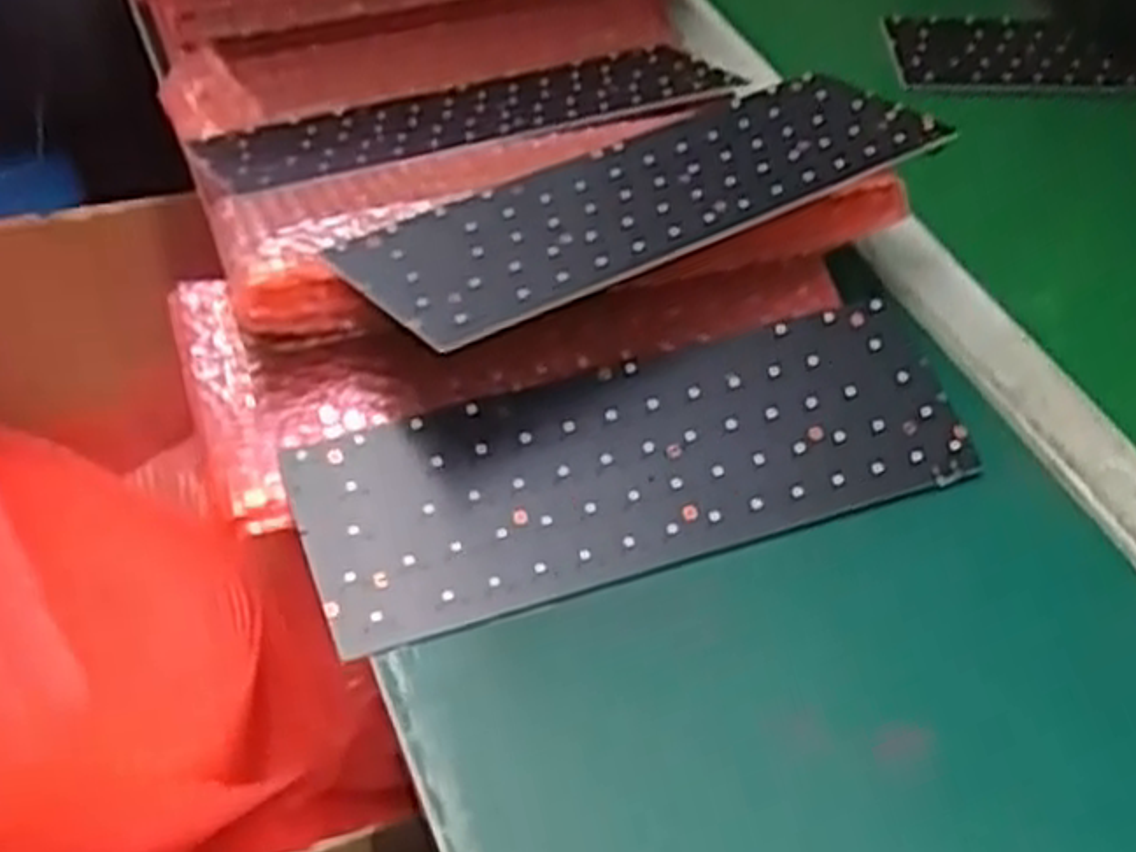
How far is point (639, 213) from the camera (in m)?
0.559
